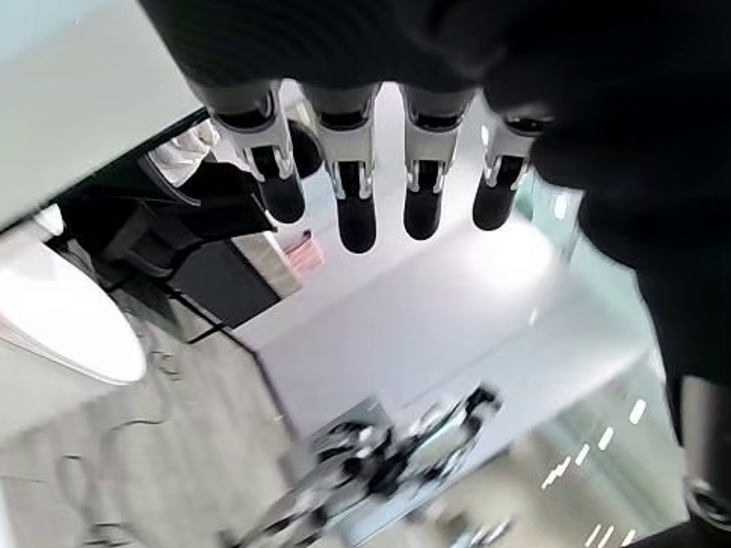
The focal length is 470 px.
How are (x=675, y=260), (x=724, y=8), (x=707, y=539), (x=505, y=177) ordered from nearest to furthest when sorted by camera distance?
(x=724, y=8) → (x=675, y=260) → (x=707, y=539) → (x=505, y=177)

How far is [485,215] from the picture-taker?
18.2 cm

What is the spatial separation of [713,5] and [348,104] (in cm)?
10.0

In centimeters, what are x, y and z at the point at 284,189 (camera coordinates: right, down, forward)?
(-2.9, -3.0, 18.5)

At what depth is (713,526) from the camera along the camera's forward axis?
0.090 meters

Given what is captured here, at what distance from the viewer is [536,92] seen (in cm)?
6.2

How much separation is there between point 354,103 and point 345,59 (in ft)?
0.186

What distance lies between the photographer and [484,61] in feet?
0.207

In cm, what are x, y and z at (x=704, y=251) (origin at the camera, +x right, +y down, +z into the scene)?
(4.8, -0.3, 6.4)

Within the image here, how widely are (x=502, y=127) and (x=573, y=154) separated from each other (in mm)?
80

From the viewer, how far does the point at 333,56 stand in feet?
0.263

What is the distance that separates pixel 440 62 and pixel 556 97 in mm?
25

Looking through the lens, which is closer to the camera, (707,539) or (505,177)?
(707,539)

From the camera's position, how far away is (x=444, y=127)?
146 millimetres

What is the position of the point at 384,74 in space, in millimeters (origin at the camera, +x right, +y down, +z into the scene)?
(4, -33, 85)

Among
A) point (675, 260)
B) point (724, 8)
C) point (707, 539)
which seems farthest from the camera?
point (707, 539)

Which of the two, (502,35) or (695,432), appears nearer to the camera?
(502,35)

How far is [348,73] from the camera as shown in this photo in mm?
84

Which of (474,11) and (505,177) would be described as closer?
(474,11)

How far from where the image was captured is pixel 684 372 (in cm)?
8.1

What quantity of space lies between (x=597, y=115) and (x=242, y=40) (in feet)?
0.176

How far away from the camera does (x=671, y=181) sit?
0.060 m
